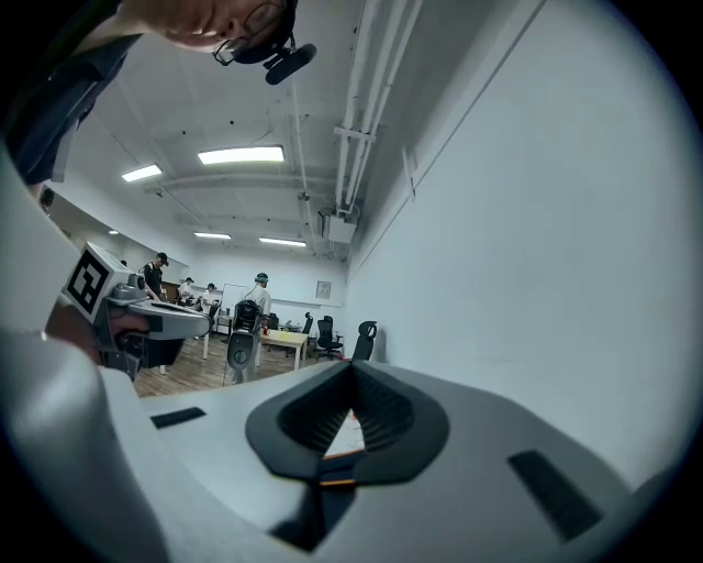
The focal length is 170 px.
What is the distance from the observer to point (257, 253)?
4905 millimetres

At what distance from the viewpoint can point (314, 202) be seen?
3267mm

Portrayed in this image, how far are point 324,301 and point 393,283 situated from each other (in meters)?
3.833

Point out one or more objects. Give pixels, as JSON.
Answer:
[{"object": "backpack", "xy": [328, 496]}]

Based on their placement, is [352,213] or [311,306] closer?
[352,213]

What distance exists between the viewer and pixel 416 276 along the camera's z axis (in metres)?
1.017

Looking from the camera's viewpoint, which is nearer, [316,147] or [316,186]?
[316,147]

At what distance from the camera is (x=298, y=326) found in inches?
190.56

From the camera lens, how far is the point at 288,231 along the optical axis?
14.194 feet

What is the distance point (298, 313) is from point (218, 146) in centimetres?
455.9

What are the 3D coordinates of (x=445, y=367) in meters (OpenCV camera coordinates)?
(0.427, 0.401, 0.623)

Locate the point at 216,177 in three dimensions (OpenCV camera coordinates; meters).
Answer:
(-2.635, -1.993, 2.425)

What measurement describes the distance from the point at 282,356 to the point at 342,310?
2187 millimetres

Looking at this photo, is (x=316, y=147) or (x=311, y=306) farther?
(x=311, y=306)

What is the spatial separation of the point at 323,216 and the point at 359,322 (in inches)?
79.00

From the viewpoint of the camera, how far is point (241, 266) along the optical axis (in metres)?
4.768

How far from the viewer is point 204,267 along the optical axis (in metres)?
4.547

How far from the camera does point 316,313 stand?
4963 mm
